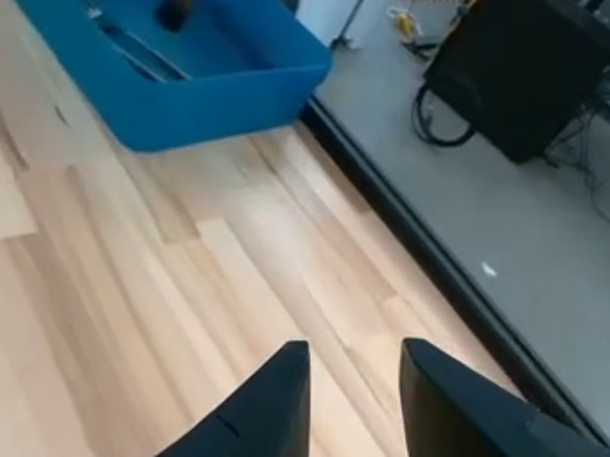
[request] Find the distance between point 203,309 and the camera. Report lengths in cm. Spell it out.
[reply] thirty-five centimetres
[request] Tell which is farther away: point 521,94 or point 110,398.
[reply] point 521,94
[request] hey which is further back, point 253,366 or point 609,81
[reply] point 609,81
[request] Please tell me the depth of point 286,327 as seen from the camera. Report lengths in cm. Spell it out.
[reply] thirty-seven centimetres
[request] Tell me how far into the scene point 185,377 sits, measured from the camera. Report lengths in cm. Spell it out.
[reply] thirty-two centimetres
[request] I want to know how far point 110,398 is from point 286,327. Report lengths in cm. Spell it out.
[reply] twelve centimetres
